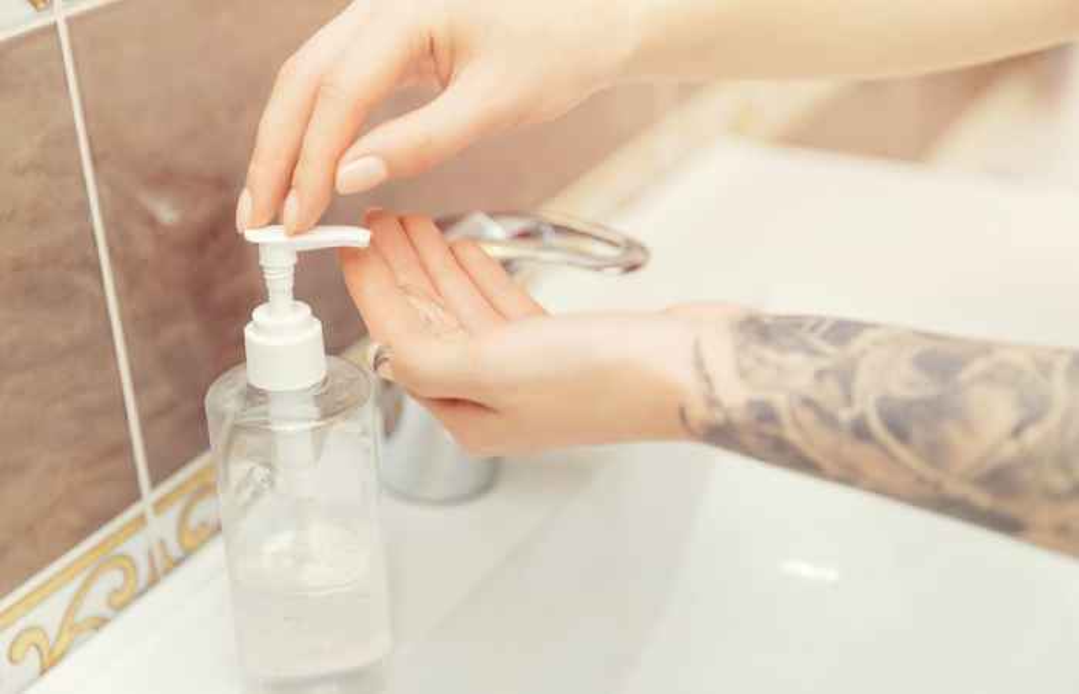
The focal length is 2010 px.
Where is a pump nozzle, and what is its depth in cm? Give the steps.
Pixel: (287, 316)
Edges: (273, 390), (307, 232)
Size in the image = √((307 − 273)² + (390 − 232)²) = 162 px
Actual size ≈ 5.9 cm
Depth = focal length × actual size / size in the image = 2010 × 5.9 / 162 = 73.2 cm
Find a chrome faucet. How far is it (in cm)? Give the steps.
Pixel: (517, 247)
Edges: (400, 494), (563, 219)
Size in the image = √((563 − 400)² + (494 − 219)²) = 320 px
Actual size ≈ 14.3 cm
Depth = focal length × actual size / size in the image = 2010 × 14.3 / 320 = 89.8 cm
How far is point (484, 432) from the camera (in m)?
0.76
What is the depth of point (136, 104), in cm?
77.5
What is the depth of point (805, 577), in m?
0.97
